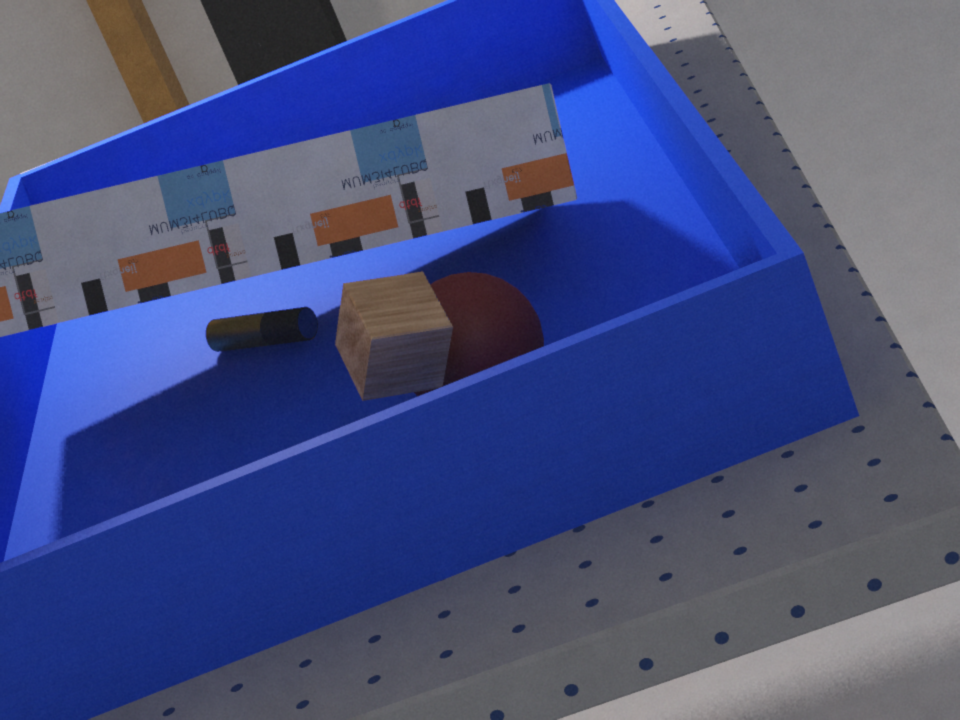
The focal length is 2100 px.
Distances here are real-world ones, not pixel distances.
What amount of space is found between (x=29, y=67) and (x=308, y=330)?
3.038 metres

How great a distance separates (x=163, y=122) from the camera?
1368 mm

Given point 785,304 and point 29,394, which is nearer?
point 785,304

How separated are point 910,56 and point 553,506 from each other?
279.7cm

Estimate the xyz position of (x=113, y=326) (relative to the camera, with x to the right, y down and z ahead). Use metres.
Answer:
(-0.221, -0.020, 1.268)

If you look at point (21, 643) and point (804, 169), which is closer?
point (21, 643)

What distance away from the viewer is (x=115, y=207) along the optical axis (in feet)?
3.170

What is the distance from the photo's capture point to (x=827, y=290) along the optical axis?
3.120 ft

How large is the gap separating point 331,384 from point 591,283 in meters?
0.141

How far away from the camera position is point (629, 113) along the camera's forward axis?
126.1cm

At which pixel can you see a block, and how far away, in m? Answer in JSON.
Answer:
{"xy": [393, 335], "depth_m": 0.874}

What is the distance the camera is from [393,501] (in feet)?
2.727

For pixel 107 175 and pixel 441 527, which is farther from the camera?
pixel 107 175

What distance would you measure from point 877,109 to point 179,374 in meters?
2.358

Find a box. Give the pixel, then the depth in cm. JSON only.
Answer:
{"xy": [281, 208], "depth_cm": 96.9}

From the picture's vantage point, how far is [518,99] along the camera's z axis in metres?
0.971

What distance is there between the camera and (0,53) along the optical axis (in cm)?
399.2

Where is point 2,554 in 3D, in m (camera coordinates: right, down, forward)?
(-0.232, 0.095, 1.021)

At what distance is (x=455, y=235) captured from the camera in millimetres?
1186
